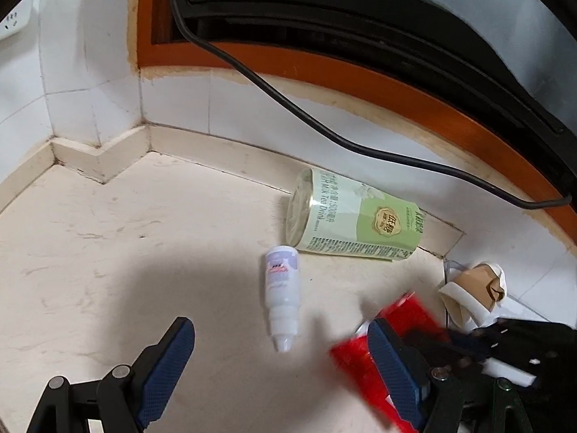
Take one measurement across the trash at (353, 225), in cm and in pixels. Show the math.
True size ≈ 5.6 cm
Opposite edges: (346, 255), (364, 184)
Size in the image = √((364 − 346)² + (255 − 184)²) = 73 px
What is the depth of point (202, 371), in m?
0.14
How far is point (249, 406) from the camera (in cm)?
13.2
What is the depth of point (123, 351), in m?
0.14
